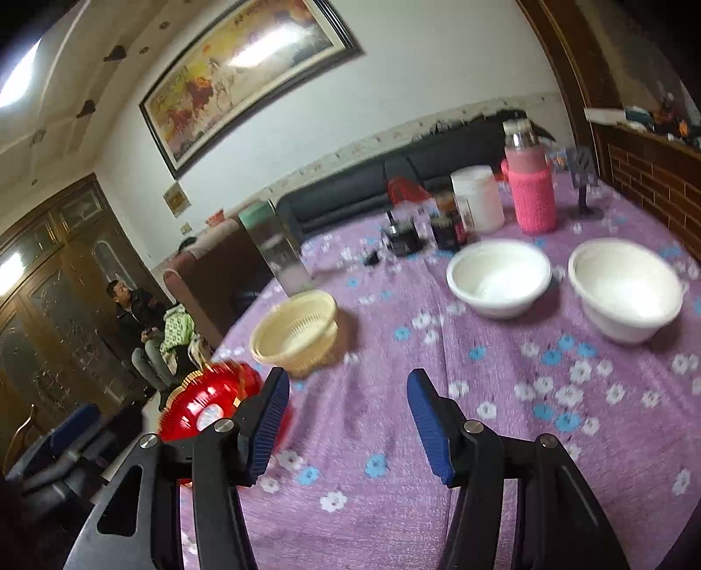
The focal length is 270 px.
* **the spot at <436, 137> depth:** 1.28 m.
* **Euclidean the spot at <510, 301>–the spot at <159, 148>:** 2.84 m.
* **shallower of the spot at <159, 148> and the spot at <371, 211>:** The spot at <371, 211>.
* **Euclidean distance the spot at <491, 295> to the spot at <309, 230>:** 1.51 m.
